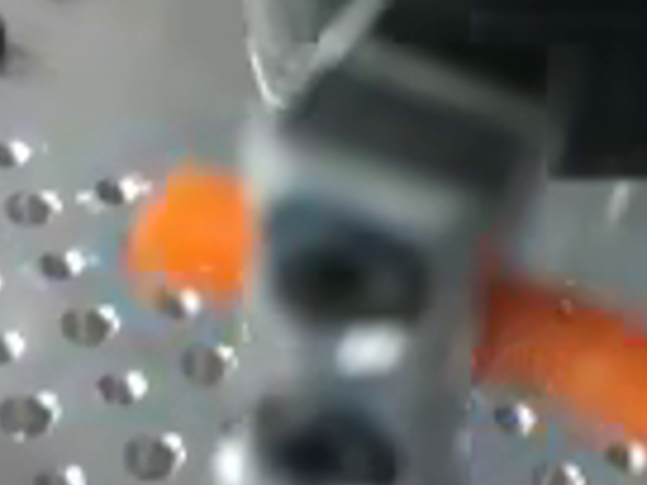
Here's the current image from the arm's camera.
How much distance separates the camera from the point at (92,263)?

25.5 cm.

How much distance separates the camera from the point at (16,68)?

28.8 cm.

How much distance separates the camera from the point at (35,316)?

24.6 cm.

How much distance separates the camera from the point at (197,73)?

29.3 cm.

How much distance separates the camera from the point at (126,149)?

27.6 cm.

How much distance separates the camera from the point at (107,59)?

29.3 cm.

